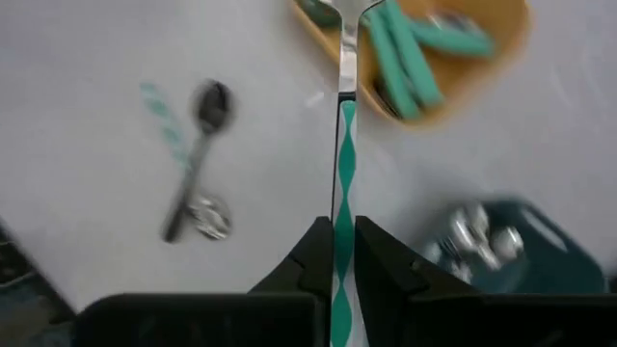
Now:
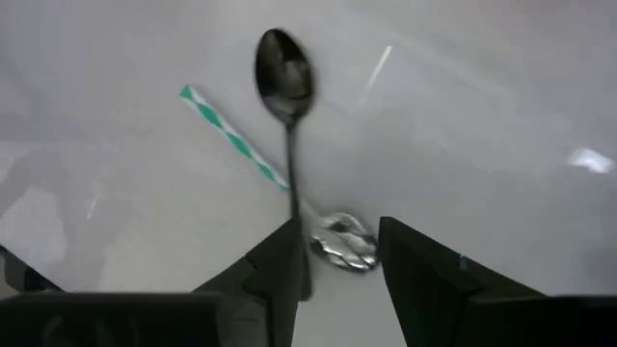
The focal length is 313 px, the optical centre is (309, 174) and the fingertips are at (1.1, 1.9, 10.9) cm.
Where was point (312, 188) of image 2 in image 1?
[205, 179]
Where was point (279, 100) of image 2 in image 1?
[207, 120]
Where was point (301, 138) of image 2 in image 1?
[211, 146]
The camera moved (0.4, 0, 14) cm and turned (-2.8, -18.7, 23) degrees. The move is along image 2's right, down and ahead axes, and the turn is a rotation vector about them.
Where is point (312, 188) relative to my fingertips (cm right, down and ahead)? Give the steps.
Same point in image 1: (205, 179)
Lens distortion: small
Corrected for the turn = (205, 179) rotated by (2.8, 18.7, -23) degrees = (315, 183)
Shift in y = 183 - 188 = -5 px, too small to triangulate
Depth ~ 21.0 cm
Right of the camera = (x - centre x) * depth / focal length = (312 - 309) * 21.0 / 313 = 0.2 cm
Down from the camera = (y - centre y) * depth / focal length = (188 - 174) * 21.0 / 313 = 0.9 cm
Offset = (right, down, depth) - fingertips = (0.2, 0.9, 21.0) - (1.1, 1.9, 10.9) = (-0.9, -1.0, 10.1) cm
Between the fingers? no
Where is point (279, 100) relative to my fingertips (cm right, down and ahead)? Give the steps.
Same point in image 1: (207, 120)
Lens distortion: small
Corrected for the turn = (207, 120) rotated by (2.8, 18.7, -23) degrees = (295, 130)
Shift in y = 130 - 100 = 30 px
Pixels from centre = 130 - 174 = -44 px
Depth = (focal length * move down - pixels from centre * move ahead) / shift = (313 * 0 - (-44) * 14) / 30 = (0 - (-616)) / 30 = 616 / 30 = 20.5 cm
Right of the camera = (x - centre x) * depth / focal length = (279 - 309) * 20.5 / 313 = -2.0 cm
Down from the camera = (y - centre y) * depth / focal length = (100 - 174) * 20.5 / 313 = -4.8 cm
Offset = (right, down, depth) - fingertips = (-2.0, -4.8, 20.5) - (1.1, 1.9, 10.9) = (-3.1, -6.7, 9.6) cm
Between the fingers? no
